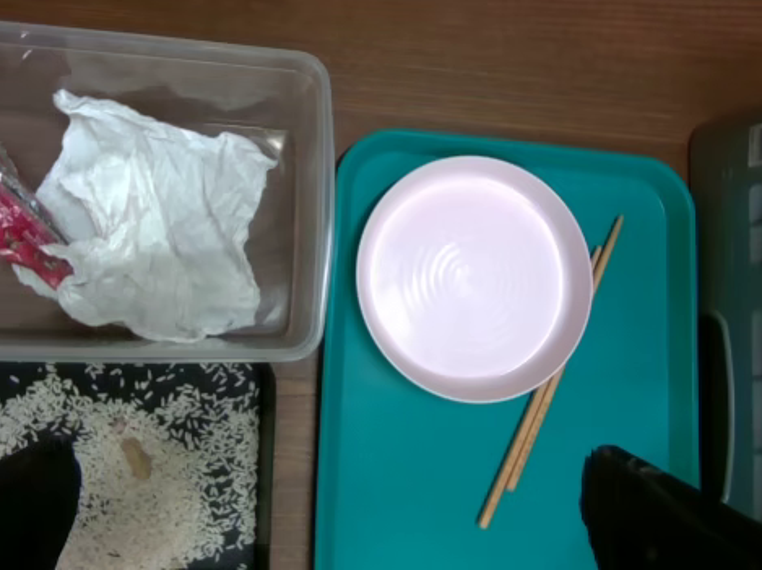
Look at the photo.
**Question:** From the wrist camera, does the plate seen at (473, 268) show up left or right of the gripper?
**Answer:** right

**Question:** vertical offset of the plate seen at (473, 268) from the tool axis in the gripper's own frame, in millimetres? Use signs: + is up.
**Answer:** -104

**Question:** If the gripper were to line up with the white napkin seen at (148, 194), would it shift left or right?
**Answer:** left

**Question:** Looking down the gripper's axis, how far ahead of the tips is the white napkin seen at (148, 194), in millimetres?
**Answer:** 291

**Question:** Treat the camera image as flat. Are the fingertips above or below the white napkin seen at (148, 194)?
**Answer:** below

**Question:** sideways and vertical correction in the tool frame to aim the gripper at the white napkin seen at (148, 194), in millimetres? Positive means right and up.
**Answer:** -132, -38

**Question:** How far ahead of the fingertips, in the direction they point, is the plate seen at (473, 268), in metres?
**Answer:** 0.309

